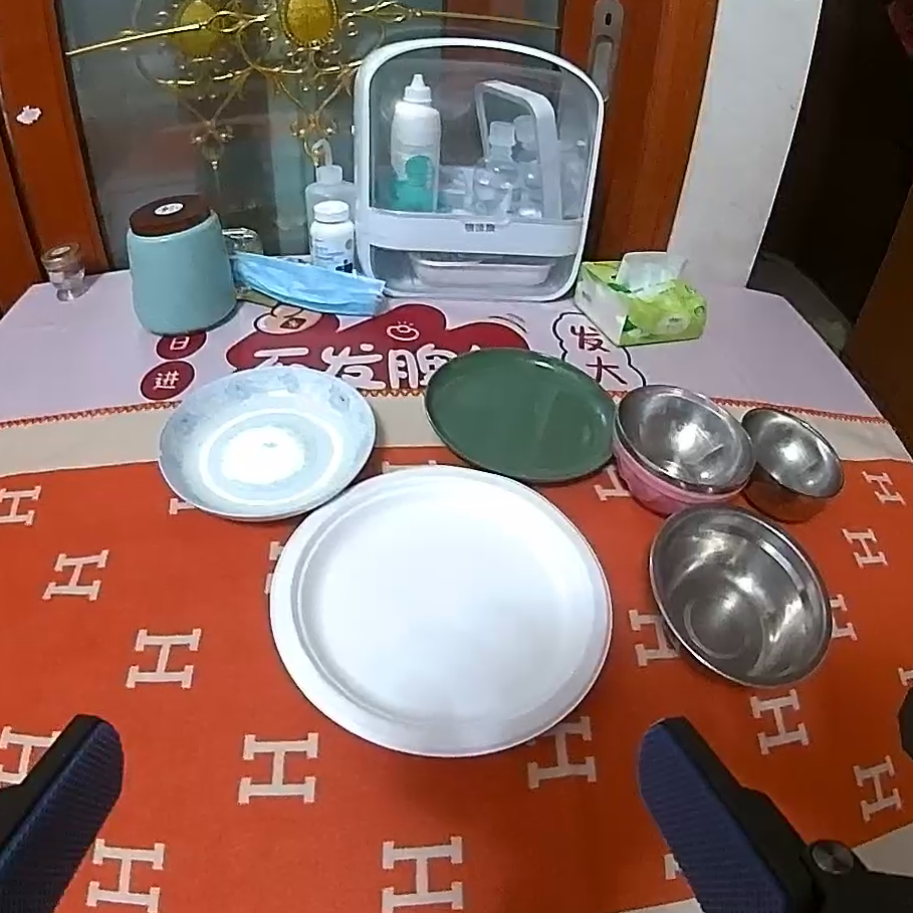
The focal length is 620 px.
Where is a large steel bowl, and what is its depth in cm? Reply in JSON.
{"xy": [681, 435], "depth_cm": 46.8}
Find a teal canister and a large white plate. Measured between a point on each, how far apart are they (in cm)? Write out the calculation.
Teal canister: at (179, 258), depth ≈ 55.8 cm
Large white plate: at (441, 608), depth ≈ 41.9 cm
Offset across the image ≈ 41.4 cm
Depth offset = 55.8 - 41.9 = 13.9 cm
Distance = √(offset across the image² + depth offset²) = √(41.4² + 13.9²) = 43.7 cm
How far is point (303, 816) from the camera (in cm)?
33.5
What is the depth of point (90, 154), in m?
0.63
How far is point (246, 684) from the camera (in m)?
0.39
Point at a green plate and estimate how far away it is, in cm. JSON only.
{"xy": [525, 417], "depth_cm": 53.7}
